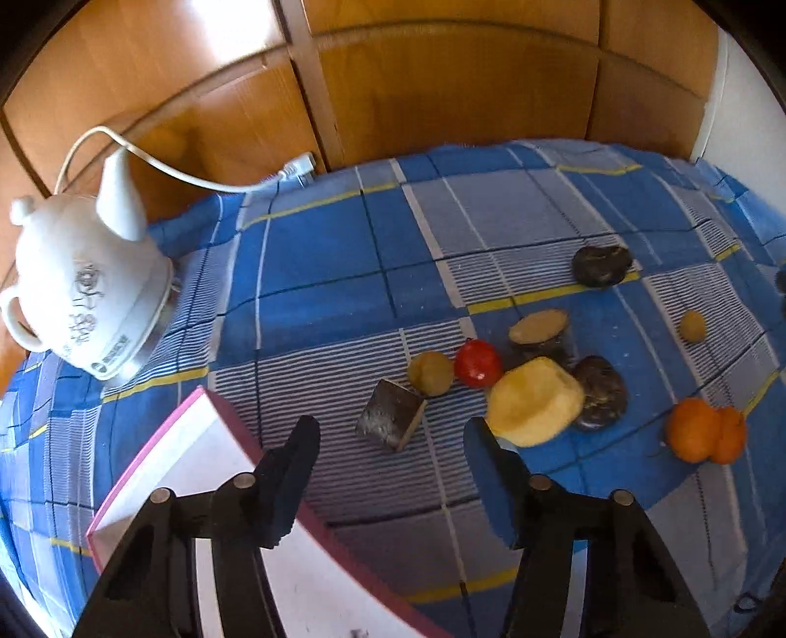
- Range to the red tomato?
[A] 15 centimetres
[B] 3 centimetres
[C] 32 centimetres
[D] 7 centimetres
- [A]
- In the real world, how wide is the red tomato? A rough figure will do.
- 3 centimetres
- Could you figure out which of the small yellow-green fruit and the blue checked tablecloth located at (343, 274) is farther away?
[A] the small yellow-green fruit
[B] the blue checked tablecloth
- [B]
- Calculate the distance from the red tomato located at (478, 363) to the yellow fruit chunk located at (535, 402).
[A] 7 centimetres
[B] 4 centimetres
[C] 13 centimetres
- [B]
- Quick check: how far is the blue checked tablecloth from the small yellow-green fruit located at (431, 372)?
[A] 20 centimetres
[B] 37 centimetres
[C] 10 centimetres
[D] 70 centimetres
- [C]
